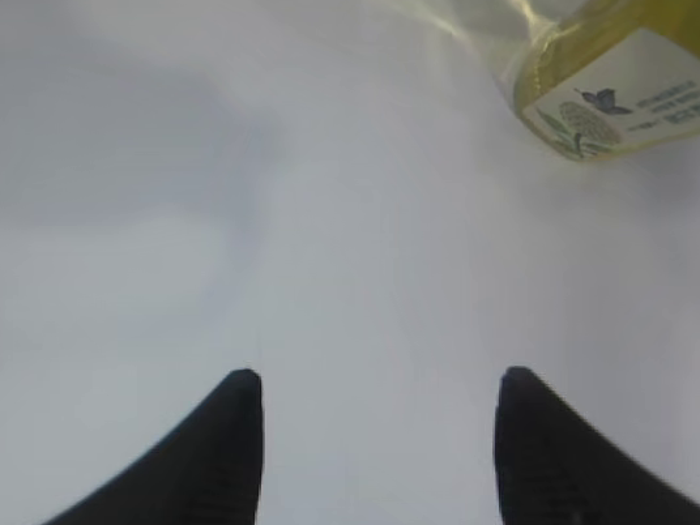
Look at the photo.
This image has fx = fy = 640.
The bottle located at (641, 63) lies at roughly 19.7 cm from the camera.
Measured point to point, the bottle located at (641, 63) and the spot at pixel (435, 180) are 11.4 cm apart.
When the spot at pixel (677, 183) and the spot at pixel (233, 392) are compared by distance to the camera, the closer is the spot at pixel (233, 392).
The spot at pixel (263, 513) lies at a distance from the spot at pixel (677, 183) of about 24.7 cm.
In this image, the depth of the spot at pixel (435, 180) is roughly 29.6 cm.
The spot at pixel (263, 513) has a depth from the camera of 29.1 cm.
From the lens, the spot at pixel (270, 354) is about 29.0 cm away.
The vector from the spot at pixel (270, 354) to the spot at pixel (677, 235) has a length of 20.1 cm.
